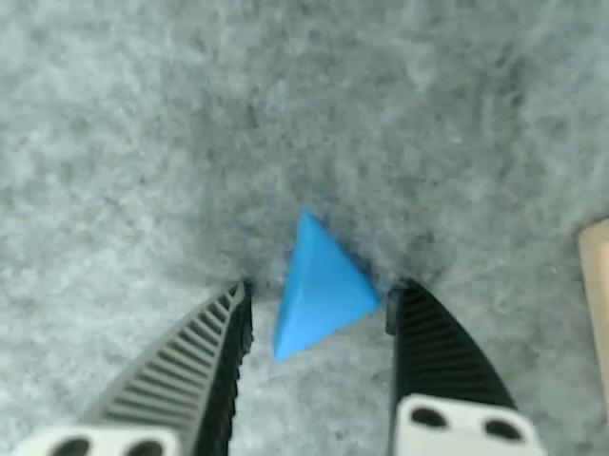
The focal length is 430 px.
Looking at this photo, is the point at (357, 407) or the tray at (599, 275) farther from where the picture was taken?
point at (357, 407)
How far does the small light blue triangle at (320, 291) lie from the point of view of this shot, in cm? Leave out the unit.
11.3
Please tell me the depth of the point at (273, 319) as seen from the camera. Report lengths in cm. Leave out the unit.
12.8
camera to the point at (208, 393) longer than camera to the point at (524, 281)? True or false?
false
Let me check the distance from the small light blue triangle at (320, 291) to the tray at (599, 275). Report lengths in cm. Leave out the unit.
7.1
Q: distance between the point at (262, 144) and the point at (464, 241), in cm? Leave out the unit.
5.9
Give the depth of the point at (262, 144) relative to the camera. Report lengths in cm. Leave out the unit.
10.1
